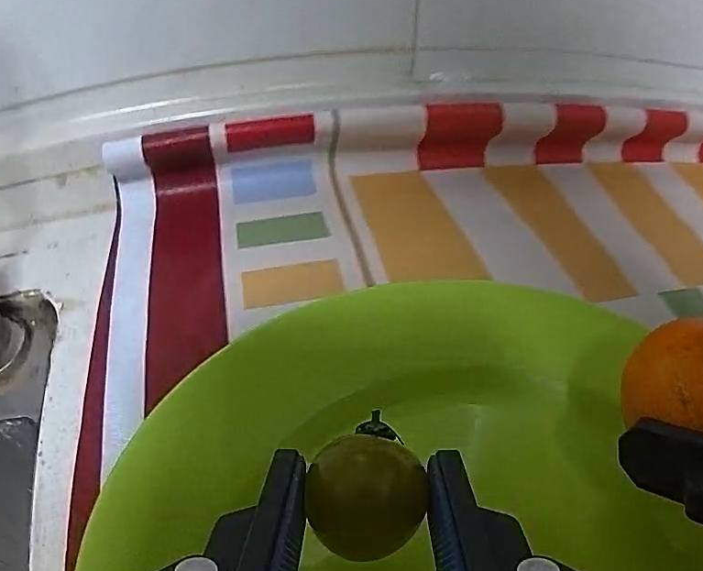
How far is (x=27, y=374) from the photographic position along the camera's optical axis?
0.206m

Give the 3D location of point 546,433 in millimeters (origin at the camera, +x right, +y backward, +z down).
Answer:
(63, -168, 47)

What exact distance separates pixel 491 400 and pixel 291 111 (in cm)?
16.1

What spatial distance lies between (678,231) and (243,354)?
23.4 cm

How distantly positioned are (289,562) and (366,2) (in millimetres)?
243

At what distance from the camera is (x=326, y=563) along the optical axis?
13.7 centimetres

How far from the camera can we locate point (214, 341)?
20.5 centimetres

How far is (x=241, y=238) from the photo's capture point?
0.250 metres

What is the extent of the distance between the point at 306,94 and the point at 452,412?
0.557 ft

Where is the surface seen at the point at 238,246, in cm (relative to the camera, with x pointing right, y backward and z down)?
(-5.0, -24.6, -1.8)

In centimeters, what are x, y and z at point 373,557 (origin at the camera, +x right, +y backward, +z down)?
(0.5, -11.1, 5.8)

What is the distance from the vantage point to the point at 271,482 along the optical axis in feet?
0.339

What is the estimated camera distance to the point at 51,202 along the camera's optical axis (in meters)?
0.258

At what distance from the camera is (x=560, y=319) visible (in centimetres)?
19.0

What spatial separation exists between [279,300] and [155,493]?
0.101 metres

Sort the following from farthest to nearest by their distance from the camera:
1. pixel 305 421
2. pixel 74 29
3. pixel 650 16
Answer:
pixel 650 16 > pixel 74 29 > pixel 305 421

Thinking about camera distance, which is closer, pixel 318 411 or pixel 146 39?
pixel 318 411

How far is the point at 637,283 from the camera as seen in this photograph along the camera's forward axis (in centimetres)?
23.2

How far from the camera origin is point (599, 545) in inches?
5.48

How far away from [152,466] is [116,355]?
72 millimetres

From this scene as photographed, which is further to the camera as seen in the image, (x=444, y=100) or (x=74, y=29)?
(x=444, y=100)

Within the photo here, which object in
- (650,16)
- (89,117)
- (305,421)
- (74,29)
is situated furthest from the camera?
(650,16)

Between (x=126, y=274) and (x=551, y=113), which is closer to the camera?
(x=126, y=274)
